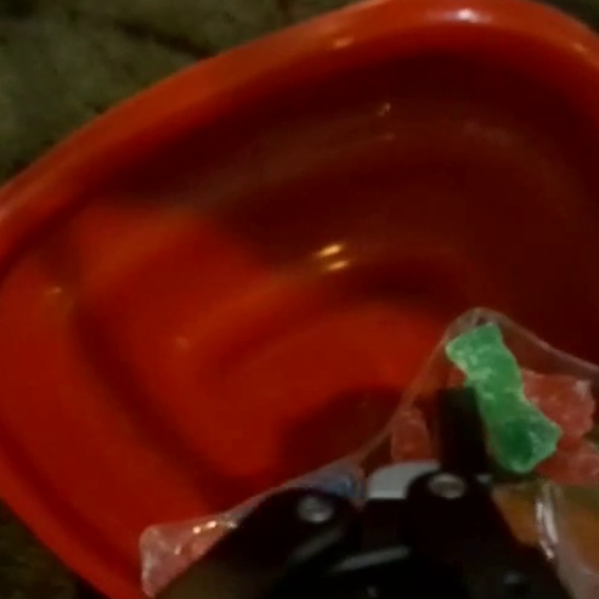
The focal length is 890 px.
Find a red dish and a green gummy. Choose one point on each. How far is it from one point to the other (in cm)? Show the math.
Red dish: at (395, 170), depth ≈ 16.1 cm
Green gummy: at (519, 431), depth ≈ 16.8 cm
Offset across the image ≈ 5.3 cm
Depth offset = 16.8 − 16.1 = 0.7 cm
Total distance = √(offset across the image² + depth offset²) = √(5.3² + 0.7²) = 5.3 cm
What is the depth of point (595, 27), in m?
0.158
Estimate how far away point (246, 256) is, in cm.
17.0
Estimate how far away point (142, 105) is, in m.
0.149
